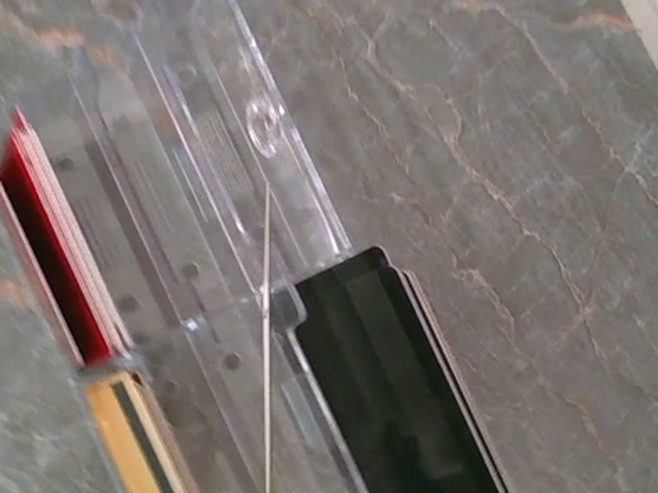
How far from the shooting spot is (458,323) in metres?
0.317

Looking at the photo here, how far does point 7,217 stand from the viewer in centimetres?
24.5

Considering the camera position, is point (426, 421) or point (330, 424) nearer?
point (426, 421)

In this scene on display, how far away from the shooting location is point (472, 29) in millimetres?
346

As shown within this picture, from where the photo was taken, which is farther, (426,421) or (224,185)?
(224,185)

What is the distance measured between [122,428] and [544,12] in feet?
0.963

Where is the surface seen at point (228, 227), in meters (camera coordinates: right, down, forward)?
(-0.046, -0.008, 0.293)

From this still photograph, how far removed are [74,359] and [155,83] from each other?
12.8 cm

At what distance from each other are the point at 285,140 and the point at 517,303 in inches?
5.40

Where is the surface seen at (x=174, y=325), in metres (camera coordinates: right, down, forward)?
(-0.067, 0.034, 0.279)

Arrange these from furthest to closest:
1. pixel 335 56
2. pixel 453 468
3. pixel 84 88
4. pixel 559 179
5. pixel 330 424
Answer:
1. pixel 559 179
2. pixel 335 56
3. pixel 84 88
4. pixel 330 424
5. pixel 453 468

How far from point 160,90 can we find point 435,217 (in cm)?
14.1

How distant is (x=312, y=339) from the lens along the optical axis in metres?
0.208

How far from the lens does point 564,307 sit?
0.334 m

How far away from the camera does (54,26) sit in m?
0.287

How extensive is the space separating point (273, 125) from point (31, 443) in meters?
0.174

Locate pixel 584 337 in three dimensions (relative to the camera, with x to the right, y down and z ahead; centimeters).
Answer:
(12.6, 4.6, 33.4)

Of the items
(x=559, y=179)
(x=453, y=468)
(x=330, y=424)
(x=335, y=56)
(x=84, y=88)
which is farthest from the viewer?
(x=559, y=179)

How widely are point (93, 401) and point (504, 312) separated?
19.5 centimetres

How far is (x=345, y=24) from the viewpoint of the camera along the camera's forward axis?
1.071 feet

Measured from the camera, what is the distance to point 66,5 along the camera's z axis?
29.0 centimetres

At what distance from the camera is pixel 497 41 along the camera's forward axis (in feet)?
1.144

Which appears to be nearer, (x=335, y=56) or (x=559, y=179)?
(x=335, y=56)
